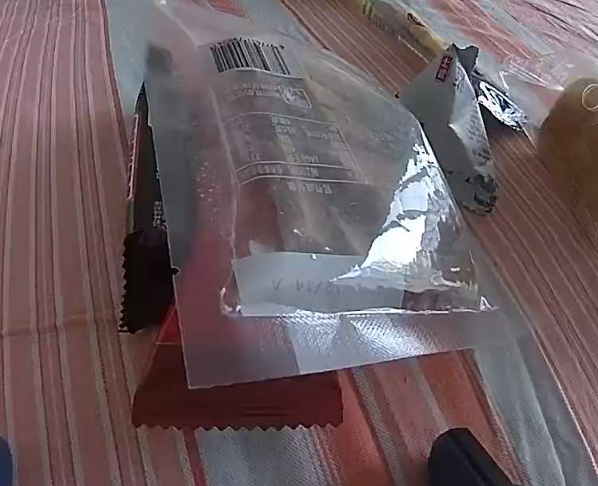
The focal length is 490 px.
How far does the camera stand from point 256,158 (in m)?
0.114

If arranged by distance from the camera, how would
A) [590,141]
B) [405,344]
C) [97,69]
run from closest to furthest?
[405,344] < [590,141] < [97,69]

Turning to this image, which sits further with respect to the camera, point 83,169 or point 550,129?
point 550,129

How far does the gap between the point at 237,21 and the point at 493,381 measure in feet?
0.446

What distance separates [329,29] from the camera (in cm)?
26.7

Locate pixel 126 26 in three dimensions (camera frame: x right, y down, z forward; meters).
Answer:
(-0.093, -0.127, 0.251)

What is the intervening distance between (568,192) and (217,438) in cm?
16.7

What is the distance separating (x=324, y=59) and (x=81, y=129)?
102 millimetres

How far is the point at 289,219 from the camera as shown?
0.349ft

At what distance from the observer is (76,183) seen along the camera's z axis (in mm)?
162

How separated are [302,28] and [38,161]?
0.167 m

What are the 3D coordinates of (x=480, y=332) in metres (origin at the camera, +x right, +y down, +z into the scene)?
(0.056, 0.025, 0.141)

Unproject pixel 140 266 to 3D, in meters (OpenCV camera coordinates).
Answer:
(-0.039, 0.006, 0.117)

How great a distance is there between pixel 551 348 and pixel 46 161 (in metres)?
0.190

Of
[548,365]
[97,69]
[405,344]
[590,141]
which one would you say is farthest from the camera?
[97,69]

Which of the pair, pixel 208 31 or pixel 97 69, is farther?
pixel 97 69

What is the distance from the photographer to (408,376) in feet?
0.420

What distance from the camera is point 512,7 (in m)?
0.364

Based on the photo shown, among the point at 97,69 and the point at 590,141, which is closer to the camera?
the point at 590,141

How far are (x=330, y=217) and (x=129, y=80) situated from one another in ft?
0.484

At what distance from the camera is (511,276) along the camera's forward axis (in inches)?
6.20

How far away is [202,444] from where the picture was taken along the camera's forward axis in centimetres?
10.9

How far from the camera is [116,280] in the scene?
0.449 feet
